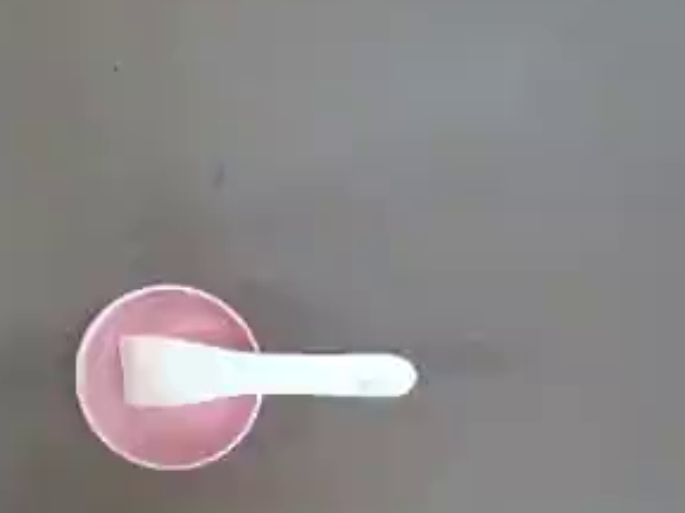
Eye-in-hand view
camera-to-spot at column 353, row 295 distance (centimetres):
63.5
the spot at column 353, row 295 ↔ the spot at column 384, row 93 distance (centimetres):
13.7
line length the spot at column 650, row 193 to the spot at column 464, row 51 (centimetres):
15.8
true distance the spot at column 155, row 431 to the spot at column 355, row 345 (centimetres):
14.8
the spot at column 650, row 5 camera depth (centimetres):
62.9
